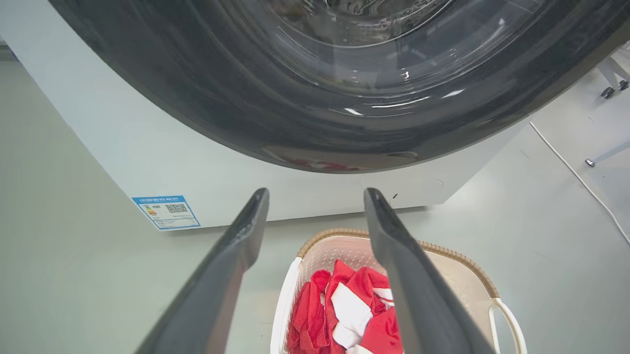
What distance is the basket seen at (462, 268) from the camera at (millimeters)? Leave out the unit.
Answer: 328
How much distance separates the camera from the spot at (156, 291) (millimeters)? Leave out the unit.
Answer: 378
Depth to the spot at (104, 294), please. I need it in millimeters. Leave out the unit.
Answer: 358
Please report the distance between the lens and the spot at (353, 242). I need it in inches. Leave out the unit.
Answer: 15.3
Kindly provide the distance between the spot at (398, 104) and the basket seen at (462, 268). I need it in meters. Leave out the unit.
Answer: 0.240
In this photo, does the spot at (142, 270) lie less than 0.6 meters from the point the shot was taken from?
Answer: Yes.
